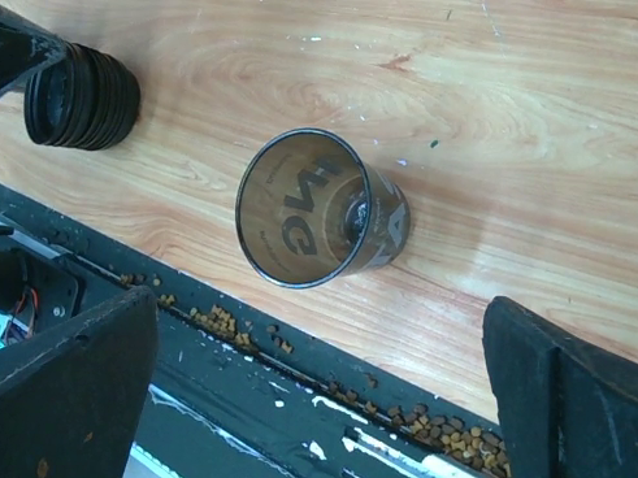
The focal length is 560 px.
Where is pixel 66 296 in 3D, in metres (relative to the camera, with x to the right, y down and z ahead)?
(-0.242, 0.055, 0.546)

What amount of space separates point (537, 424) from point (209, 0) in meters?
0.475

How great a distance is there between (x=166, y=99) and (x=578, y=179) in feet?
1.168

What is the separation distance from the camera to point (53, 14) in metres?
0.608

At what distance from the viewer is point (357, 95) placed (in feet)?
1.318

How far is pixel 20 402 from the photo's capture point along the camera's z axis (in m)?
0.088

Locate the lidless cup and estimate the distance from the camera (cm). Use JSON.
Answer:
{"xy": [316, 204], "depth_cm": 38.1}

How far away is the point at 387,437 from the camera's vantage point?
372 millimetres

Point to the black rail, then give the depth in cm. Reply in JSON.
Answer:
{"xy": [316, 418], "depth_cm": 40.2}

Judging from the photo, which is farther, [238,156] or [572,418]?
[238,156]

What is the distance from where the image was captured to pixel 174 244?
0.487m

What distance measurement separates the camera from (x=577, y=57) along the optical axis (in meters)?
0.325

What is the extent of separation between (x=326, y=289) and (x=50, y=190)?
0.350 metres

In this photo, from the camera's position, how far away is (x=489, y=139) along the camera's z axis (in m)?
0.349

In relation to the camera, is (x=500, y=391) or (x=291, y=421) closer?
(x=500, y=391)

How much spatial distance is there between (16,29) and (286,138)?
0.174 m

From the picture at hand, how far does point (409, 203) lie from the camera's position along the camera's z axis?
0.375 meters

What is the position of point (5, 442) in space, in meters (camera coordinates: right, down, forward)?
(-0.046, 0.030, 0.084)
